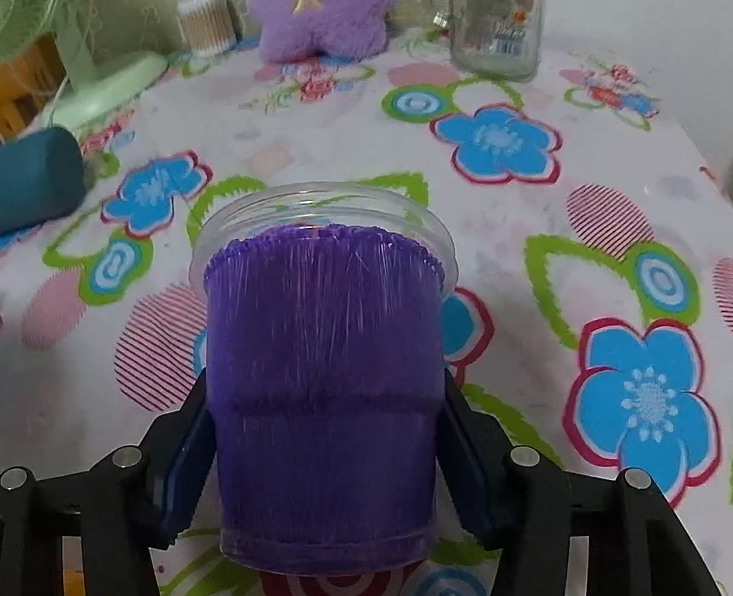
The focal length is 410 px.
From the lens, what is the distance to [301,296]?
0.081 metres

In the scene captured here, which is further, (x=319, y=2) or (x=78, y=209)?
(x=319, y=2)

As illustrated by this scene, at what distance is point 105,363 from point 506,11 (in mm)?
337

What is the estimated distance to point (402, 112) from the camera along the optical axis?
252 mm

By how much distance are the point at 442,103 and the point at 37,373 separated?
301 mm

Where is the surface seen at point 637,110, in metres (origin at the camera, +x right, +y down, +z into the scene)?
(0.230, -0.148, 0.253)

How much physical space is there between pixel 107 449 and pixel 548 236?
0.216 m

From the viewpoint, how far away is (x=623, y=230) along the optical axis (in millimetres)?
179

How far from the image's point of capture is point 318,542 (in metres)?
0.070

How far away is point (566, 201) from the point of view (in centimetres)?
19.3

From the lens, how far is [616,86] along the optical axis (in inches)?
10.96

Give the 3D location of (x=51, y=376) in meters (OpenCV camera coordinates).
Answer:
(-0.151, 0.041, 0.150)

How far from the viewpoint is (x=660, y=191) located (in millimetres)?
195

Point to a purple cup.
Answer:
(324, 384)

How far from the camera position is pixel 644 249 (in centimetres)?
17.1

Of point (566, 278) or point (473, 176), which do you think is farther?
point (473, 176)

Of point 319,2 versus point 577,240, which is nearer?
point 577,240

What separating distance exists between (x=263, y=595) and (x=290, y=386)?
8.3 cm
